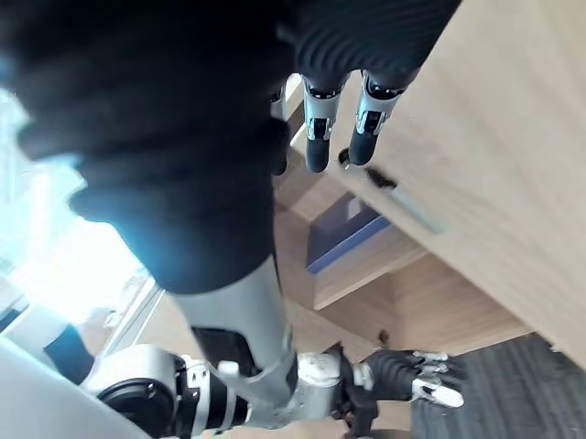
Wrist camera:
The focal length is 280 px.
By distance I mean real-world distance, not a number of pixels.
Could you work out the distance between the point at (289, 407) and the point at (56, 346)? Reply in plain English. I get 26.4cm.
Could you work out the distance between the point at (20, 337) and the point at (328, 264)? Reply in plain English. I get 65.1cm.
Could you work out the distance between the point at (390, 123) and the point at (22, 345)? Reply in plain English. I get 48.6cm.
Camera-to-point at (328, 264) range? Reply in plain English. The depth is 79.2cm.
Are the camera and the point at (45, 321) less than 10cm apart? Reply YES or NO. NO
